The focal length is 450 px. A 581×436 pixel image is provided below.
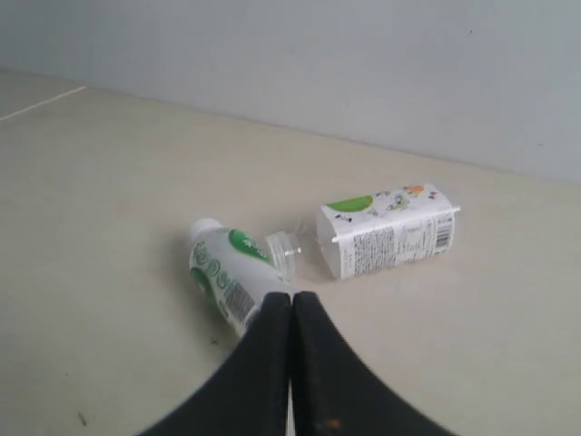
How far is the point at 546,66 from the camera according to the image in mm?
483

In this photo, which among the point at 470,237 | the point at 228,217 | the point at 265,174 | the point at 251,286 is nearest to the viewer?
the point at 251,286

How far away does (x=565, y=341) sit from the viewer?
13.82 inches

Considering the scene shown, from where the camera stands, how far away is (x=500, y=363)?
0.338m

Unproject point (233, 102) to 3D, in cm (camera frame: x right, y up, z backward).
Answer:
(-9.4, 16.7, -76.4)

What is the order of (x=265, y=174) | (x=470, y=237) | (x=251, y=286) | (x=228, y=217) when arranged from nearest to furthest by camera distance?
(x=251, y=286), (x=470, y=237), (x=228, y=217), (x=265, y=174)

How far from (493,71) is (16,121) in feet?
2.591

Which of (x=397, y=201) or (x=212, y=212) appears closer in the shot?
(x=397, y=201)

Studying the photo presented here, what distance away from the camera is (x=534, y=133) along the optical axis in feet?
1.734

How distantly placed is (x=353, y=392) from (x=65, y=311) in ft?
1.355

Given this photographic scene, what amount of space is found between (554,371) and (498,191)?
25.3cm

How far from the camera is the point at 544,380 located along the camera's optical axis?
1.065ft

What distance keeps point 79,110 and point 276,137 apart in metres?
0.411

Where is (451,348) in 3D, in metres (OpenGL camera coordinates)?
(0.128, -0.116, -0.353)

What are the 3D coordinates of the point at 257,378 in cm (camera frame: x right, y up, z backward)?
(-0.5, -3.0, -7.7)

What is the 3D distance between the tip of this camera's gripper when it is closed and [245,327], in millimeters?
212

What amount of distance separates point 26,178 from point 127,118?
0.717 feet

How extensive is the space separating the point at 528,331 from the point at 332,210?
7.34 inches

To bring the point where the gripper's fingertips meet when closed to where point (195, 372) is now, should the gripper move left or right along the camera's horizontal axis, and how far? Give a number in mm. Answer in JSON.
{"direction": "left", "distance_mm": 74}

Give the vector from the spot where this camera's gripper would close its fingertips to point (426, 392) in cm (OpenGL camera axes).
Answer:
(9.7, -10.4, -20.2)

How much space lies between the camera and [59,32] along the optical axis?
910mm

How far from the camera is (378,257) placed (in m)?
0.406

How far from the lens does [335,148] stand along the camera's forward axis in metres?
0.660

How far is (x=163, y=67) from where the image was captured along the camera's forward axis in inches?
31.76

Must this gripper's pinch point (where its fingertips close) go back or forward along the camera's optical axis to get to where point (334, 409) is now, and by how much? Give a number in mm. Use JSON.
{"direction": "back", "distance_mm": 53}

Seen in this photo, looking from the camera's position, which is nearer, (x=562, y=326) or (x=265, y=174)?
(x=562, y=326)

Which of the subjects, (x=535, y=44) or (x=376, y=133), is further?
(x=376, y=133)
